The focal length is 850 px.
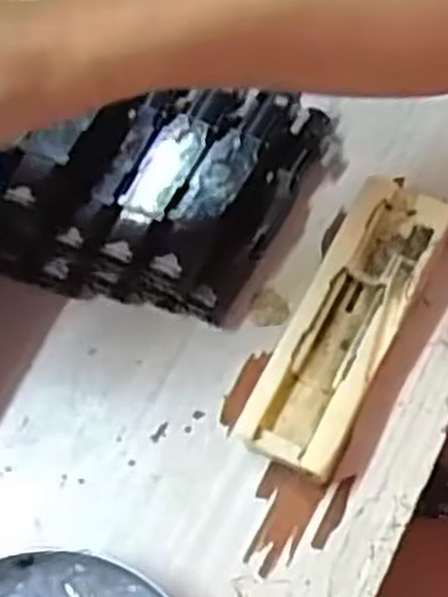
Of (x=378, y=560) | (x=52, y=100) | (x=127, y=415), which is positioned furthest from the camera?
(x=127, y=415)

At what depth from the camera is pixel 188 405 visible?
1.283ft

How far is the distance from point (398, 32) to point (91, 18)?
0.363ft

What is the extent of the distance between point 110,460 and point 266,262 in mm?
117

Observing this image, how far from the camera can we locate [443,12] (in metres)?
0.31

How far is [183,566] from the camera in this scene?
364mm

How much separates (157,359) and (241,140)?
0.357ft

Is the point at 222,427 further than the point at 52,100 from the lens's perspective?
Yes

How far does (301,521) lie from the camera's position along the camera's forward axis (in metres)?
0.36

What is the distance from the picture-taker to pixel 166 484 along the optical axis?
1.245 ft

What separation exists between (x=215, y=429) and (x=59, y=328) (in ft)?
0.30

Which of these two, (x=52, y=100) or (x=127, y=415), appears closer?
(x=52, y=100)

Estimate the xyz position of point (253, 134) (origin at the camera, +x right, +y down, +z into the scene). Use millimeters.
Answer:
(15, -76, 398)

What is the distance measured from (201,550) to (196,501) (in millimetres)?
21

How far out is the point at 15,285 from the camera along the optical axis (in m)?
0.42

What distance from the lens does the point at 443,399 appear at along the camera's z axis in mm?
371

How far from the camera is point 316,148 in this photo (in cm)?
41.7

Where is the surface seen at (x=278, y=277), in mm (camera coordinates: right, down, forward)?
(27, -10, 411)

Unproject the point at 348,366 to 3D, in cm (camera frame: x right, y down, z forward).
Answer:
(5.5, 3.0, 36.4)

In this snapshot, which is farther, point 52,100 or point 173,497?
point 173,497

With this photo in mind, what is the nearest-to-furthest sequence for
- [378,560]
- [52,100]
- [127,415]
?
[52,100] → [378,560] → [127,415]

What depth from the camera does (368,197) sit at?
1.295ft

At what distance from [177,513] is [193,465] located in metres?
0.02
